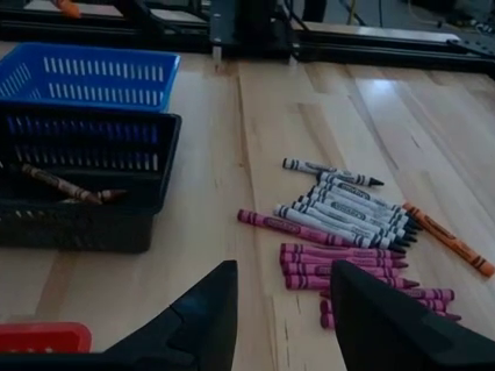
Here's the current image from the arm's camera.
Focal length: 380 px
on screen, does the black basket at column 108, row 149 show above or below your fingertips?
Above

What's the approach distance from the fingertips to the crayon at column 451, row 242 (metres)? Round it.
0.17 m

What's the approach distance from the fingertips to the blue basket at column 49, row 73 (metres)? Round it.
0.30 m

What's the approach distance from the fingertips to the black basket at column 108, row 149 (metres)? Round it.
0.20 m

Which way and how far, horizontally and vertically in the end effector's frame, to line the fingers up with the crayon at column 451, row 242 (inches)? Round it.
Right 6 in / down 3 in

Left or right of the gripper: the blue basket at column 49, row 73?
Left

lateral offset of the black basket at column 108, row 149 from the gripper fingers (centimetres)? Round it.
Left 12 cm

